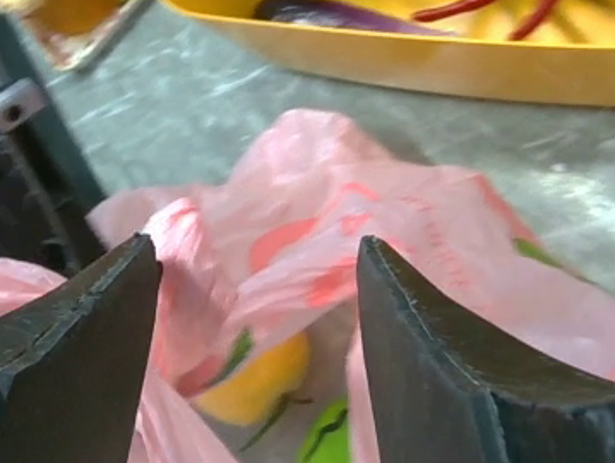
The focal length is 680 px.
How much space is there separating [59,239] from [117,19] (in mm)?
382

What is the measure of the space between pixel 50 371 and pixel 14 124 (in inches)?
5.37

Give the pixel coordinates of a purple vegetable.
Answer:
(343, 18)

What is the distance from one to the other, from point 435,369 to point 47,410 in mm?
47

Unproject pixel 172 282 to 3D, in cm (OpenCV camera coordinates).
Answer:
(-3.3, 1.2, 16.6)

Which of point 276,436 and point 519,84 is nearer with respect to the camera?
point 519,84

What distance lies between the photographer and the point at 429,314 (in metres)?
0.10

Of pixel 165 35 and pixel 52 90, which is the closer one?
pixel 165 35

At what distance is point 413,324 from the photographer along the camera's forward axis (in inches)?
3.81

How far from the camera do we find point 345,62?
1.265 feet

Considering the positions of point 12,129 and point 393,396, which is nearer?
point 393,396

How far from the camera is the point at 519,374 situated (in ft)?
0.26

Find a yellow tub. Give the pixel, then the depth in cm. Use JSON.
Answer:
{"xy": [437, 62], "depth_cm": 34.1}

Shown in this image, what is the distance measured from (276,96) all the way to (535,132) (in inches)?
6.94

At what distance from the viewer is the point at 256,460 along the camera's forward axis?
1.407ft

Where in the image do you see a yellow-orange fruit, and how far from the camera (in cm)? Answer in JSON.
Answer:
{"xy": [257, 384], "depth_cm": 38.6}

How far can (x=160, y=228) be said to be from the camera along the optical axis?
6.44 inches

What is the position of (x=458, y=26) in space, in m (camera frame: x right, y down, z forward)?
(0.093, -0.126, 0.408)

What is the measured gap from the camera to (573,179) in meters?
0.38

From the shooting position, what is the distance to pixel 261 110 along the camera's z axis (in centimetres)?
47.3
